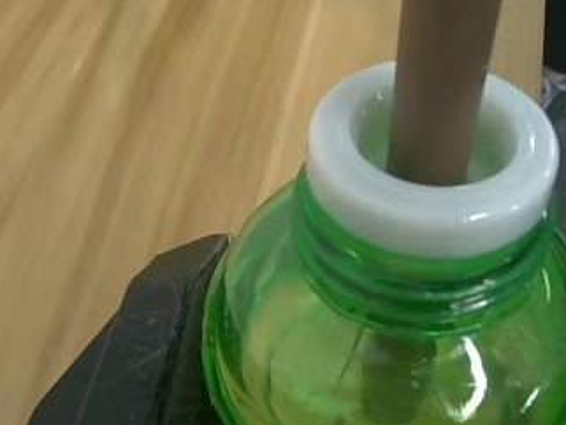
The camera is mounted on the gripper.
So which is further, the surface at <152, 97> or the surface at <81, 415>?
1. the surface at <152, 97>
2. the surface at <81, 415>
1
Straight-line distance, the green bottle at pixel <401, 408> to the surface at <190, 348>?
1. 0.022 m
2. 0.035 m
1
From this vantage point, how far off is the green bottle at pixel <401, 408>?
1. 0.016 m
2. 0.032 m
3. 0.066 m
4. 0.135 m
3
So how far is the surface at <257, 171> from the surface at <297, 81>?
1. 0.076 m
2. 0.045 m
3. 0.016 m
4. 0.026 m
2
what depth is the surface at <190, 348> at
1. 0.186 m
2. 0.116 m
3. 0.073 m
3
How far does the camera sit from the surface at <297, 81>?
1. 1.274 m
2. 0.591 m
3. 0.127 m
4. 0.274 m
4
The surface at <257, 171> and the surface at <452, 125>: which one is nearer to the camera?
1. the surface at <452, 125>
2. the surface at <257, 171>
1
